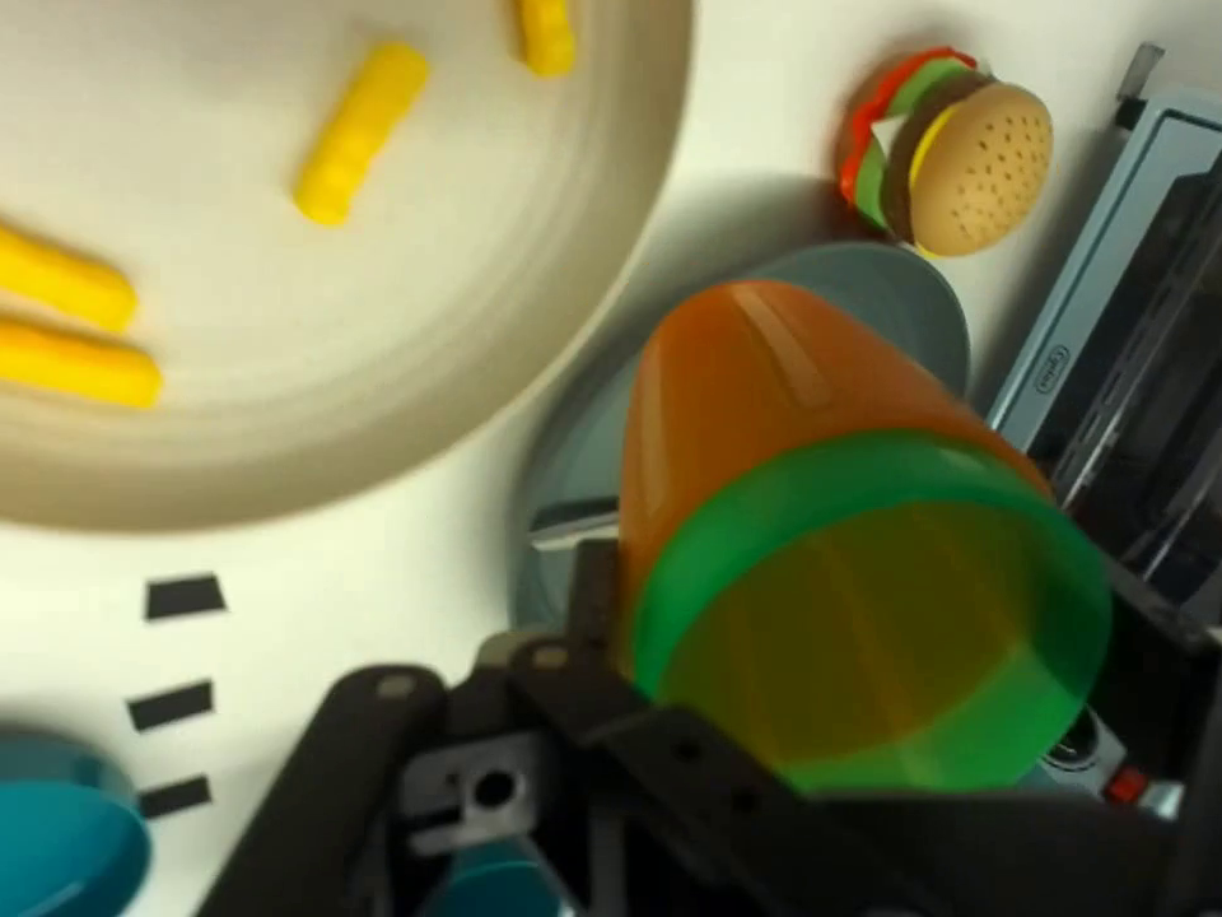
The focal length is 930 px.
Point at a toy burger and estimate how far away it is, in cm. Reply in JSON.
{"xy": [946, 131], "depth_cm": 33.3}
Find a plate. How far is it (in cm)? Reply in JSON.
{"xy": [108, 122], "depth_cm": 22.5}
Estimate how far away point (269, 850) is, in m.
0.09
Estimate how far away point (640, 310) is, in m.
0.35
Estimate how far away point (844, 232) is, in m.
0.39
